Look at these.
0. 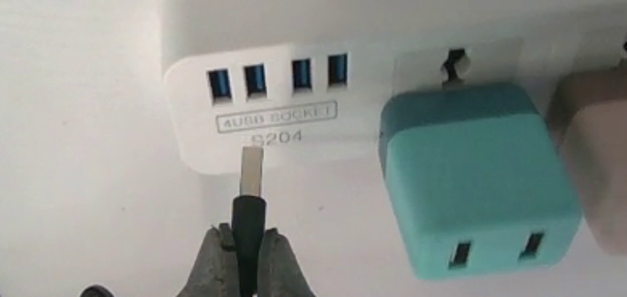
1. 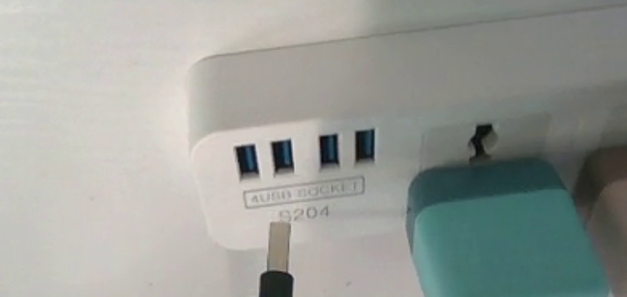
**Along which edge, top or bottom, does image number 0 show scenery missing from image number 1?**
bottom

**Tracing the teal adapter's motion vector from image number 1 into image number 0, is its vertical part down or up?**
up

